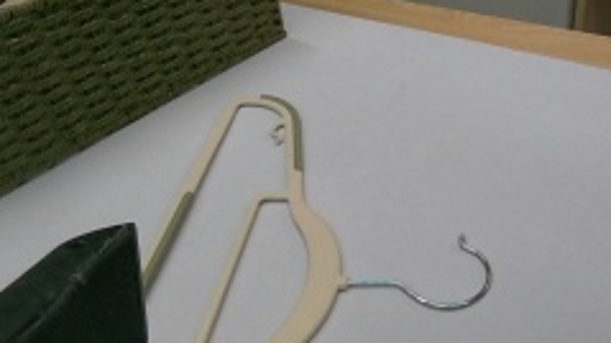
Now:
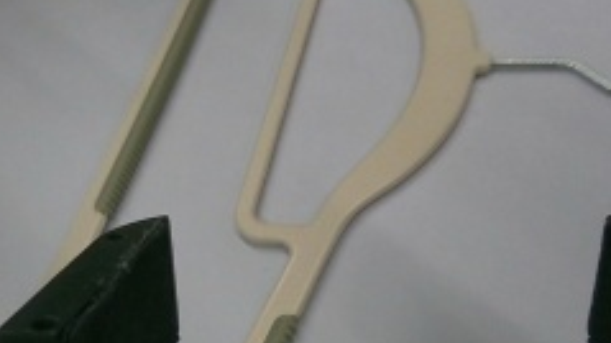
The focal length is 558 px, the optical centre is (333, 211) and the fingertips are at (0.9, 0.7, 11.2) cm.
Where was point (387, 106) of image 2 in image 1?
[281, 311]
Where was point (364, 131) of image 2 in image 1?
[265, 328]
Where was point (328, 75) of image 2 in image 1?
[246, 290]
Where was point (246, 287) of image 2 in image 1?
out of view
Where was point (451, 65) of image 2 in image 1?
[323, 283]
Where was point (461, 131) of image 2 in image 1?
[326, 328]
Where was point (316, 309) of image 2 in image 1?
out of view
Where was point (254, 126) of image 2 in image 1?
[196, 325]
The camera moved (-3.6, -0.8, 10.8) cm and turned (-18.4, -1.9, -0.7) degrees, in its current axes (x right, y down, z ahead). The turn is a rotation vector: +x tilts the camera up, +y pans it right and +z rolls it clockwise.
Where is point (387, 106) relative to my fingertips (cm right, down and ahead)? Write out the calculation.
Same point in image 1: (281, 311)
Lens distortion: small
Without the rotation = (281, 311) rotated by (18.4, 1.9, 0.7) degrees = (300, 130)
Parallax in x = 300 - 387 = -87 px
Pixels from centre = 300 - 333 = -33 px
Depth = (focal length · move right - pixels from centre · move ahead) / parallax = (558 · (-3.6) - (-33) · 10.8) / (-87) = (-2008.8 - (-356.4)) / (-87) = -1652.4 / (-87) = 19.0 cm
Right of the camera = (x - centre x) · depth / focal length = (387 - 333) · 19.0 / 558 = 1.8 cm
Down from the camera = (y - centre y) · depth / focal length = (106 - 211) · 19.0 / 558 = -3.6 cm
Offset = (right, down, depth) - fingertips = (1.8, -3.6, 19.0) - (0.9, 0.7, 11.2) = (0.9, -4.3, 7.8) cm
Between the fingers? no
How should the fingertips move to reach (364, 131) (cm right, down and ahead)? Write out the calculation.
Same point in image 1: (265, 328)
Lens distortion: small
Without the rotation = (265, 328) rotated by (18.4, 1.9, 0.7) degrees = (284, 146)
Parallax in x = 284 - 364 = -80 px
Pixels from centre = 284 - 333 = -49 px
Depth = (focal length · move right - pixels from centre · move ahead) / parallax = (558 · (-3.6) - (-49) · 10.8) / (-80) = (-2008.8 - (-529.2)) / (-80) = -1479.6 / (-80) = 18.5 cm
Right of the camera = (x - centre x) · depth / focal length = (364 - 333) · 18.5 / 558 = 1.0 cm
Down from the camera = (y - centre y) · depth / focal length = (131 - 211) · 18.5 / 558 = -2.7 cm
Offset = (right, down, depth) - fingertips = (1.0, -2.7, 18.5) - (0.9, 0.7, 11.2) = (0.1, -3.4, 7.3) cm
Between the fingers? no
